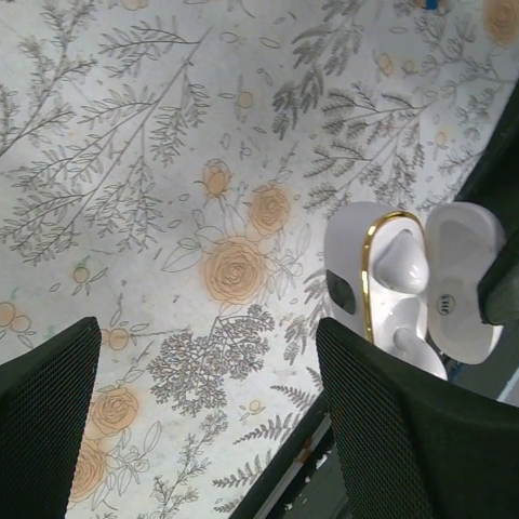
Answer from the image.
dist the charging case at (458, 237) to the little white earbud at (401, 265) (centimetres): 2
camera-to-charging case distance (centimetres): 13
